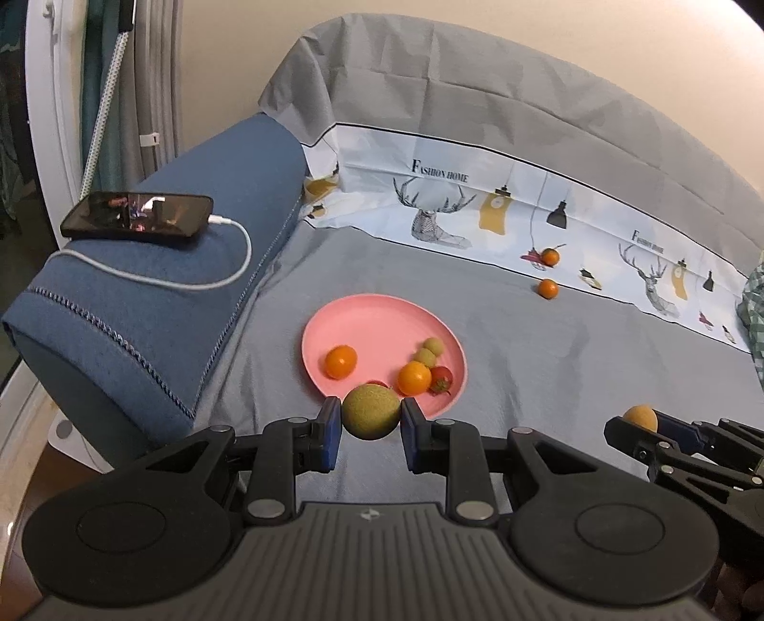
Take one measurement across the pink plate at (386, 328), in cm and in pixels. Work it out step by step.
True size ≈ 20.1 cm
Edges: (303, 334), (466, 369)
Size in pixels = √((466 − 303)² + (369 − 334)²) = 167 px
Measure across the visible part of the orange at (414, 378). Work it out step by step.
True size ≈ 3.8 cm
Edges: (397, 378), (431, 378)
Size in pixels = 431 − 397 = 34 px
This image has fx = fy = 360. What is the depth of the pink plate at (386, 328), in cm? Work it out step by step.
Distance = focal length × true size ÷ size in pixels = 360 × 20.1 ÷ 167 = 43.3 cm
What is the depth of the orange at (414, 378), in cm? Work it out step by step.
Distance = focal length × true size ÷ size in pixels = 360 × 3.8 ÷ 34 = 40.2 cm
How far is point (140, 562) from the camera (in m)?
0.04
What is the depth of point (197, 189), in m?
0.37
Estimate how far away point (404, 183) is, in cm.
72.7
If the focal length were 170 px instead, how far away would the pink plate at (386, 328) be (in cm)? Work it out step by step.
Distance = focal length × true size ÷ size in pixels = 170 × 20.1 ÷ 167 = 20.5 cm
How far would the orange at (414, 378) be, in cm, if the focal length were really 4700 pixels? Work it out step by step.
Distance = focal length × true size ÷ size in pixels = 4700 × 3.8 ÷ 34 = 525.3 cm
